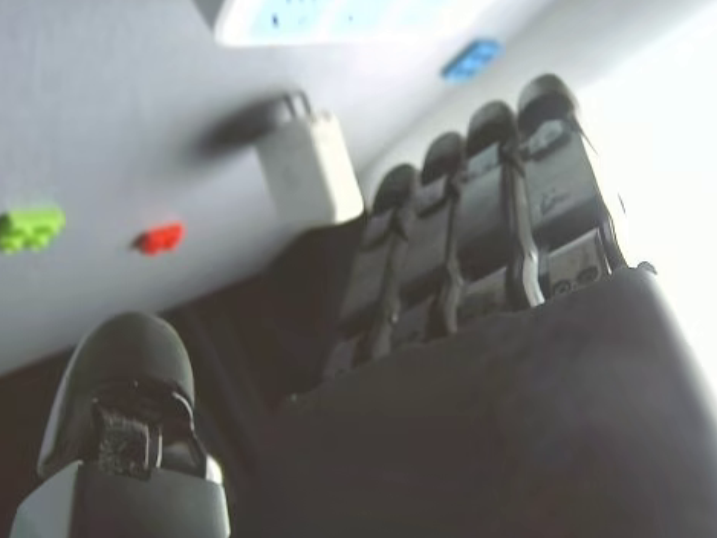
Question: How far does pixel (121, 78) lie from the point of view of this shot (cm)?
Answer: approx. 26 cm

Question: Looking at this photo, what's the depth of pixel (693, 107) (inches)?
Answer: approx. 21 in

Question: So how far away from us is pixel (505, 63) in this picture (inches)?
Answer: approx. 22 in

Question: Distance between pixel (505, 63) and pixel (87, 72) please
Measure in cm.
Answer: approx. 46 cm

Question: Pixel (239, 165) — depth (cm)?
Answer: approx. 44 cm

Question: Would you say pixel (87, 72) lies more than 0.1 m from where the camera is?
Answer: yes

